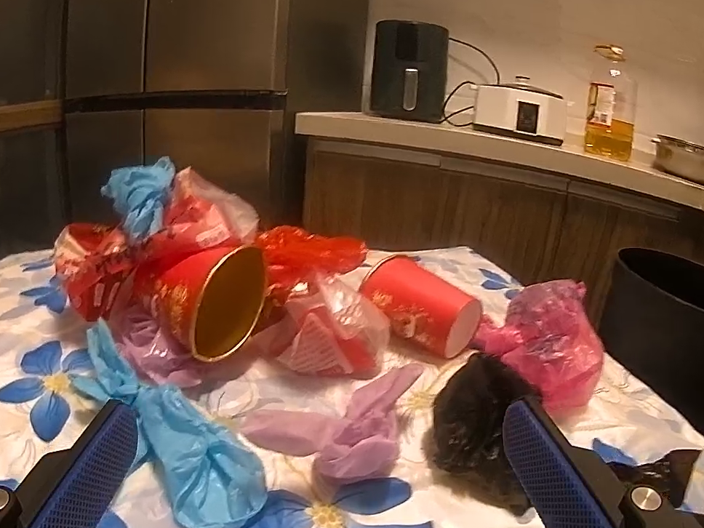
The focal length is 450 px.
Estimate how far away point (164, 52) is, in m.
0.931
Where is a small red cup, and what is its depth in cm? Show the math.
Position in the image: (422, 308)
Edge pixels: (367, 274), (471, 339)
Span in the image = √((471 − 367)² + (339 − 274)²) = 123 px
Actual span ≈ 10.0 cm
Depth = focal length × actual span ÷ span in the image = 450 × 10.0 ÷ 123 = 36.6 cm
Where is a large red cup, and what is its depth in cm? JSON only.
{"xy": [219, 308], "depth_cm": 31.2}
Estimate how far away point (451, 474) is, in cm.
24.3
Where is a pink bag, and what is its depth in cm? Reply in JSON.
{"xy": [546, 345], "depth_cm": 29.7}
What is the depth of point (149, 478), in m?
0.208
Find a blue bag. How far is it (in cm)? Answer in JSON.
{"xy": [190, 461], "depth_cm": 20.0}
